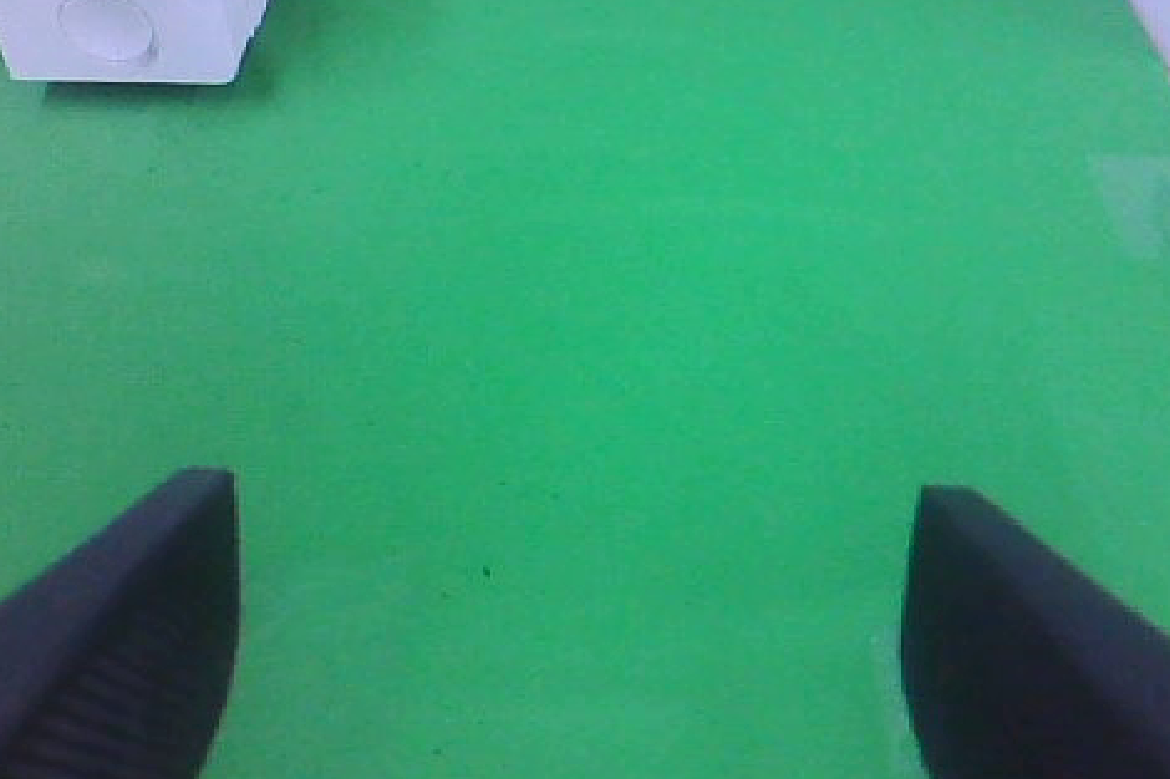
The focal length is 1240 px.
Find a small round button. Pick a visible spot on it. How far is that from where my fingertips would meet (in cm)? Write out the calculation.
Where the fingertips would meet: pixel (588, 566), depth ≈ 12.0 cm
Small round button: pixel (105, 26), depth ≈ 48.8 cm
Ahead = object depth - fingertip depth = 48.8 - 12.0 = 36.8 cm
Right of the fingertips ≈ -18.8 cm
Down from the fingertips ≈ -11.6 cm
Distance = √(ahead² + right² + down²) = √(36.8² + (-18.8)² + (-11.6)²) = 42.9 cm
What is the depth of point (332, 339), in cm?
45.4
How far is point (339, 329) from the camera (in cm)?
45.7
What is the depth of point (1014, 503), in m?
0.419
